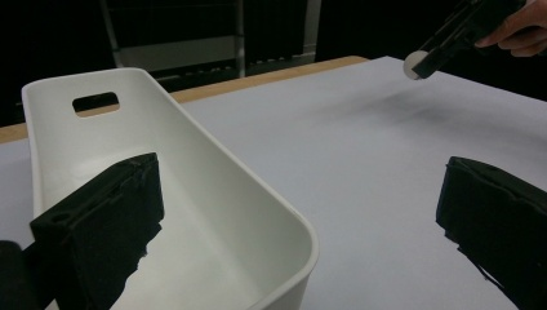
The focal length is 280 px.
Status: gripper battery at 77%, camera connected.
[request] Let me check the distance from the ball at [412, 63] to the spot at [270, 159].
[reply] About 24.5 centimeters
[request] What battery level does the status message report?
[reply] The gripper battery is at 77%.
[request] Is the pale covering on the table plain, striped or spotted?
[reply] Plain
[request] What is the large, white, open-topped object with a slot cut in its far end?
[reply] It is a bin.
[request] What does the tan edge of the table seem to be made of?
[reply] Light wood
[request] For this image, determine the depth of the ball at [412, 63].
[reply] About 38.7 centimeters
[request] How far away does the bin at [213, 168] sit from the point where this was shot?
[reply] About 18.9 centimeters
